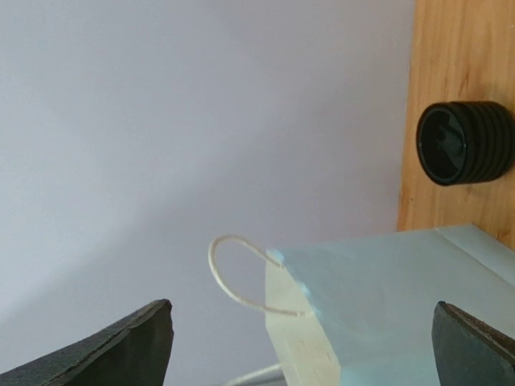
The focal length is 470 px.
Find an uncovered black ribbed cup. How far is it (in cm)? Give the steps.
Position in the image: (468, 137)
Edge pixels: (464, 101), (471, 183)
Apparent size = sqrt((471 - 464)**2 + (183 - 101)**2) = 82 px
Real size ~ 8.4 cm
Distance = focal length * real size / apparent size = 470 * 8.4 / 82 = 48.1 cm
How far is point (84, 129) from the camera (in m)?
0.580
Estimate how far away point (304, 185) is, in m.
0.703
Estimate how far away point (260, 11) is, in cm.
59.5
